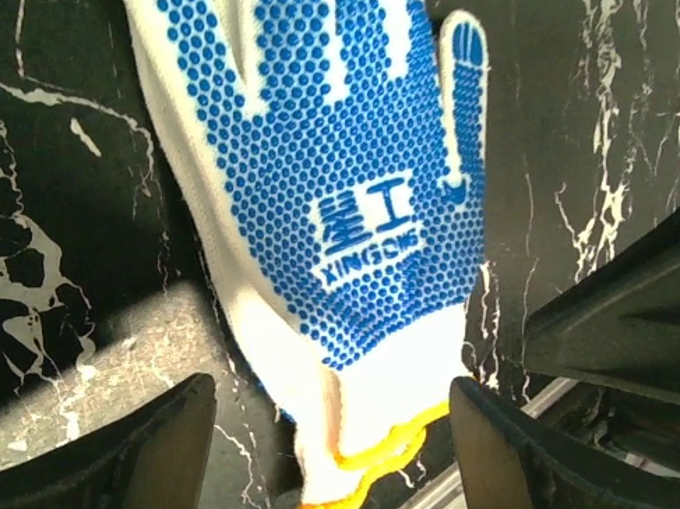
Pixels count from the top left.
| the blue-dotted glove at (324,152) distance from viewpoint | 17.8 centimetres |
| sideways offset of the blue-dotted glove at (324,152) from fingertips | Left by 0.3 centimetres |
